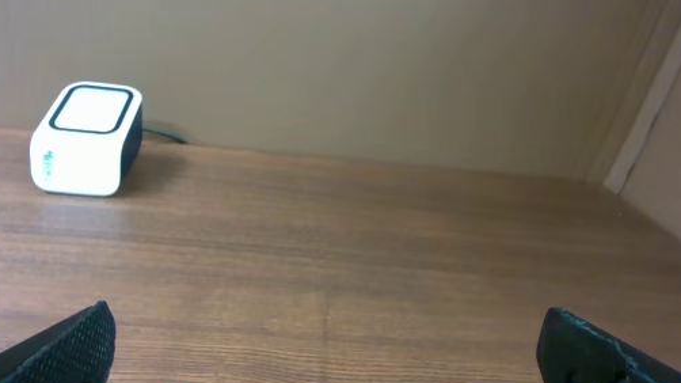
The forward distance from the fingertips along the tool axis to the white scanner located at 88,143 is 346 mm.
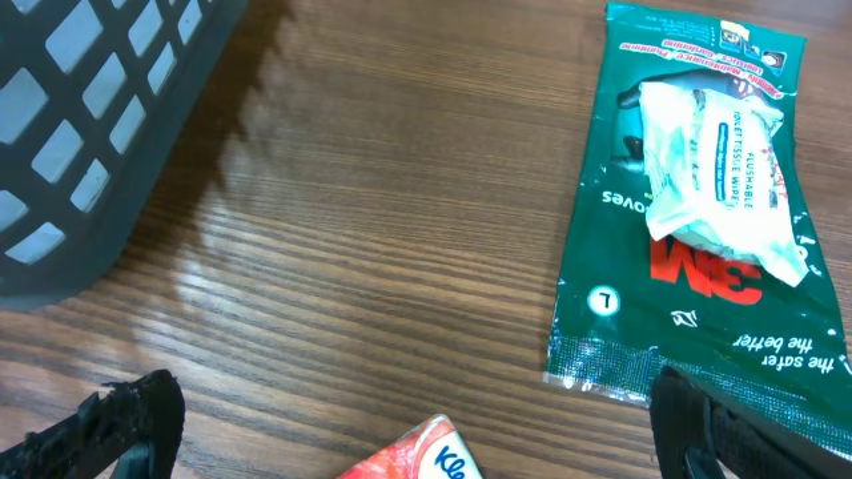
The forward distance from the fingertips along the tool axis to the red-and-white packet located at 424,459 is 45 mm.
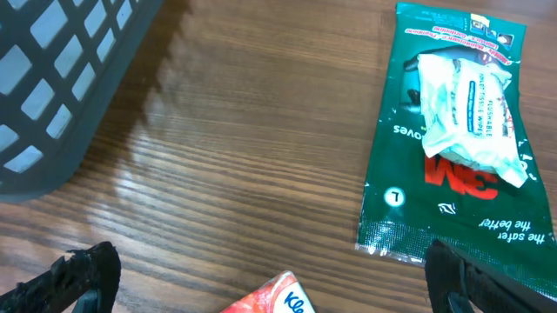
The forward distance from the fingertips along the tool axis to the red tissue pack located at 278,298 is 47 mm.
